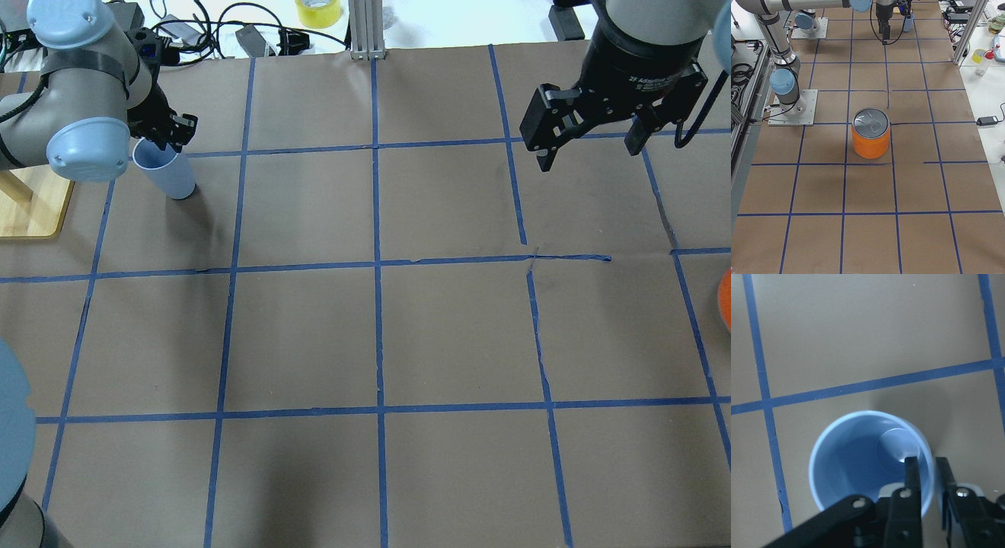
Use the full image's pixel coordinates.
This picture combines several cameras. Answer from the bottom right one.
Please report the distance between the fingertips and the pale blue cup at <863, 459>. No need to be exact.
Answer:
4 in.
